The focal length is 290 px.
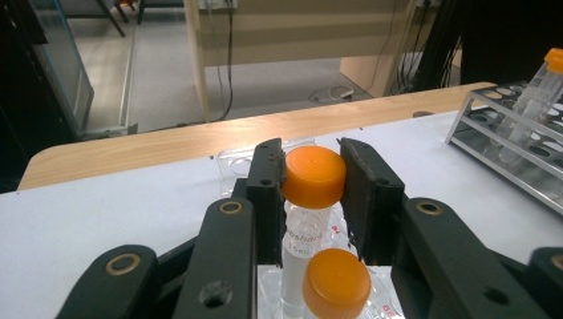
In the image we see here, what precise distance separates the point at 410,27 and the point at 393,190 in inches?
72.93

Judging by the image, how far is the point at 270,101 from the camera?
187.7cm

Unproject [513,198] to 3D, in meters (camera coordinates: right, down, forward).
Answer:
(0.241, 0.041, 0.297)

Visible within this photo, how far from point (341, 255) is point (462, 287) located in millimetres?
37

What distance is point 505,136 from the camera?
1.018ft

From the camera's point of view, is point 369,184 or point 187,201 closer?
point 369,184

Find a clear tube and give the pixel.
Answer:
(315, 176)

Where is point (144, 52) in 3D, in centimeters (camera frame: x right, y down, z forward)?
(-120.0, -93.7, 251.4)

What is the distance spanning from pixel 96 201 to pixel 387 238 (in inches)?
10.77

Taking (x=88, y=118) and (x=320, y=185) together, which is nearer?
(x=320, y=185)

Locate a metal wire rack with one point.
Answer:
(511,133)

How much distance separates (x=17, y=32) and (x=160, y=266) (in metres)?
1.280

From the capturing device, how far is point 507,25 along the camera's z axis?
1103mm

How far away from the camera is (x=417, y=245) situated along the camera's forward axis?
2.47 inches

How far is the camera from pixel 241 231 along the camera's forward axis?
0.206 ft

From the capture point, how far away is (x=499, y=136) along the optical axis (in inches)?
12.22

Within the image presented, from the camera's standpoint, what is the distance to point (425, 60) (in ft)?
4.575

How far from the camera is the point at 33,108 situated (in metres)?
1.051

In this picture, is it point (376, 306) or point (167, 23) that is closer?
point (376, 306)
